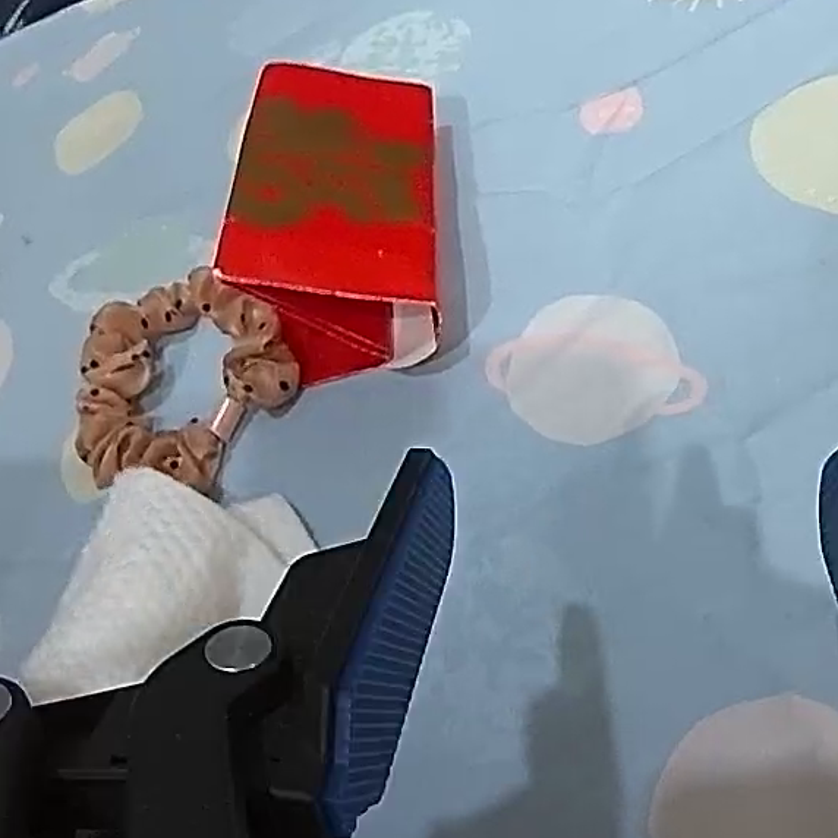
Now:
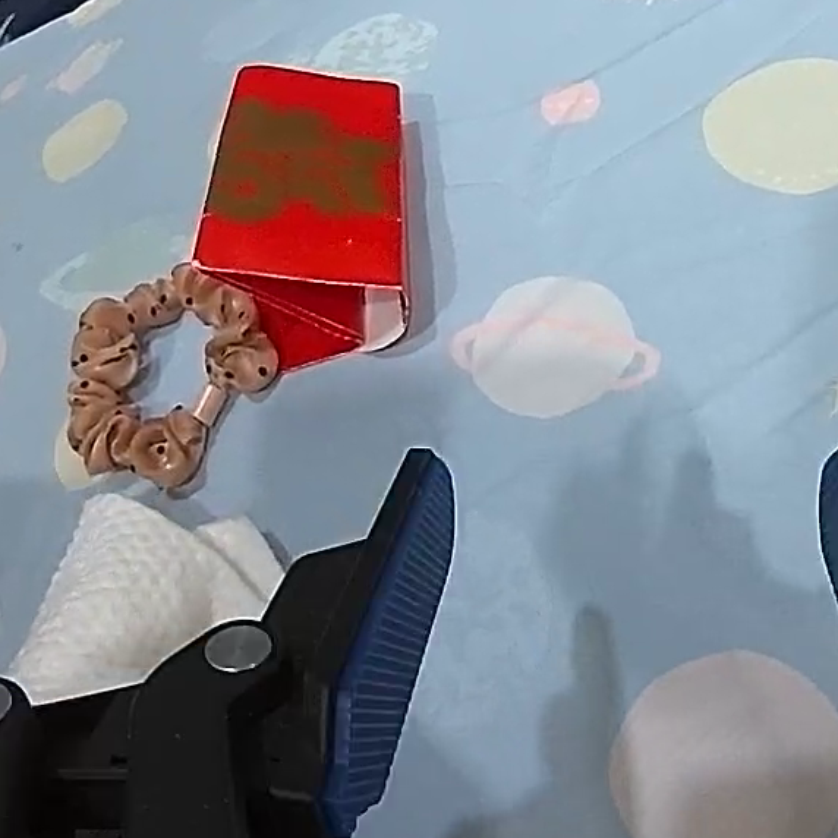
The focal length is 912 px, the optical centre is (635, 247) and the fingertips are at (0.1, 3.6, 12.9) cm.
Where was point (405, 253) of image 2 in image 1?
[438, 265]
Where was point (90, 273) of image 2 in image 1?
[101, 271]
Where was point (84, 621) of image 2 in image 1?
[90, 626]
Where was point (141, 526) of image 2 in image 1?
[150, 531]
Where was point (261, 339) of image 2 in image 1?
[283, 351]
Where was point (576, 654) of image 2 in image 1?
[613, 687]
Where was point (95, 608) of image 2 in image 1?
[102, 612]
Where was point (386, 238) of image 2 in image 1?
[418, 248]
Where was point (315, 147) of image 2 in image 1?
[344, 149]
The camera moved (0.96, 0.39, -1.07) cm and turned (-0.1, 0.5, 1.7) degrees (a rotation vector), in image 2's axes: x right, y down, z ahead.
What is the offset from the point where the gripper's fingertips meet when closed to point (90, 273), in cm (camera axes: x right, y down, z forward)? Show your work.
Match in image 1: (101, 271)
Lens distortion: too large to triangulate
Depth: about 28.2 cm
Right of the camera: about -19.4 cm
Down from the camera: about 0.9 cm
Offset = (right, down, depth) - fingertips = (-19.4, 0.9, 28.2) - (0.1, 3.6, 12.9) = (-19.5, -2.7, 15.3) cm
Between the fingers? no
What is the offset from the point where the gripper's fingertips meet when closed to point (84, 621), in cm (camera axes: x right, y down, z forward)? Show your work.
Match in image 1: (90, 626)
Lens distortion: too large to triangulate
Depth: about 15.3 cm
Right of the camera: about -11.5 cm
Down from the camera: about 7.8 cm
Offset = (right, down, depth) - fingertips = (-11.5, 7.8, 15.3) - (0.1, 3.6, 12.9) = (-11.6, 4.2, 2.4) cm
Between the fingers? no
